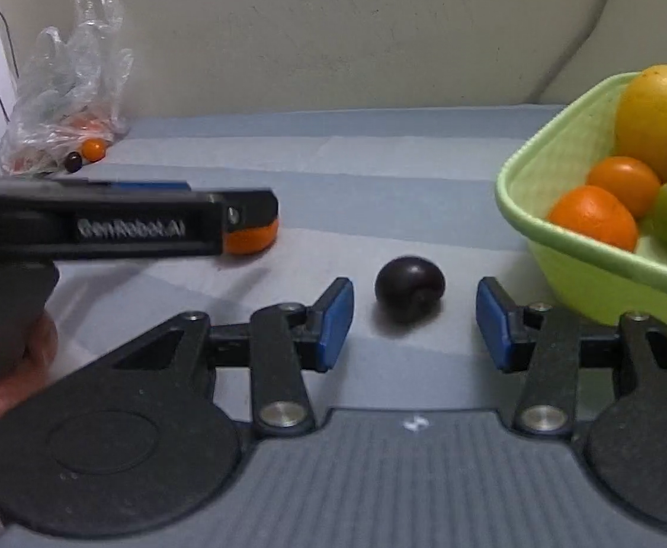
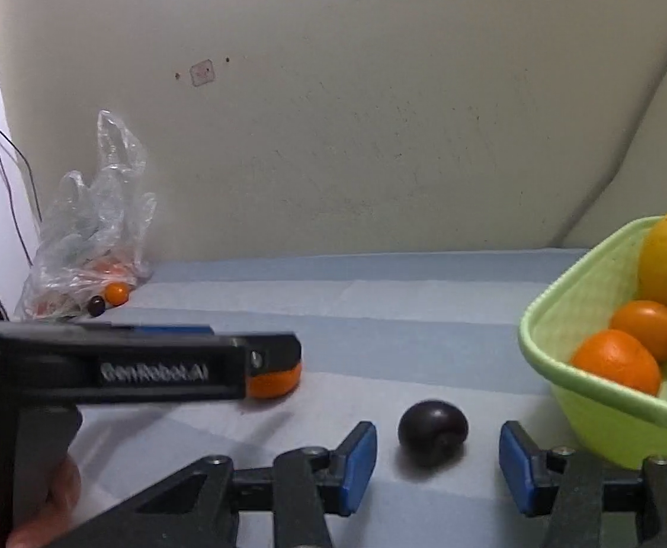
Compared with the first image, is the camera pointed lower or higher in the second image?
higher
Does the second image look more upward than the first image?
yes
